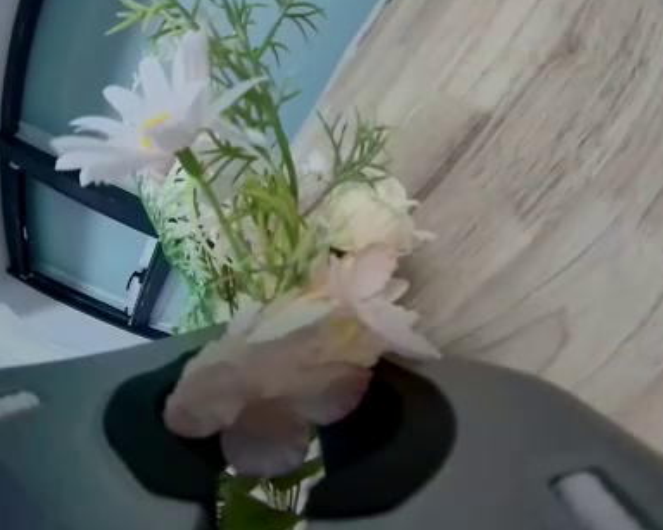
depth from camera for the spot at pixel x=332, y=54 -> 68.1 centimetres
depth from camera for the spot at pixel x=42, y=223 -> 82.7 centimetres
depth from camera for the spot at pixel x=287, y=31 -> 59.7 centimetres
depth from camera for the spot at pixel x=358, y=87 -> 33.1 centimetres
depth from camera for the spot at pixel x=114, y=218 -> 83.3 centimetres
